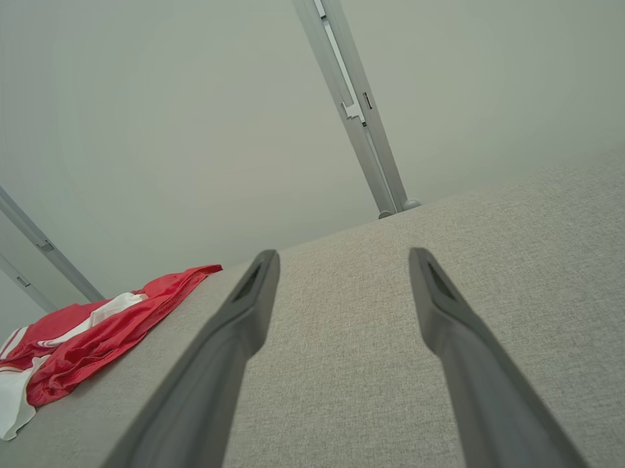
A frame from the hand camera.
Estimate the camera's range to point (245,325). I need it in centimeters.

Close to 8.3 centimeters.

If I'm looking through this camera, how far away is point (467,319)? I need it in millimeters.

Somewhere near 77 millimeters.

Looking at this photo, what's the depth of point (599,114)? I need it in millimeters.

Close to 570 millimeters.

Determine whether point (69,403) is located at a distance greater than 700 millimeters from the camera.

no

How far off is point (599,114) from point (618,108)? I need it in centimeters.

Approximately 3.4 centimeters.

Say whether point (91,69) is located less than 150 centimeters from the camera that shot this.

yes

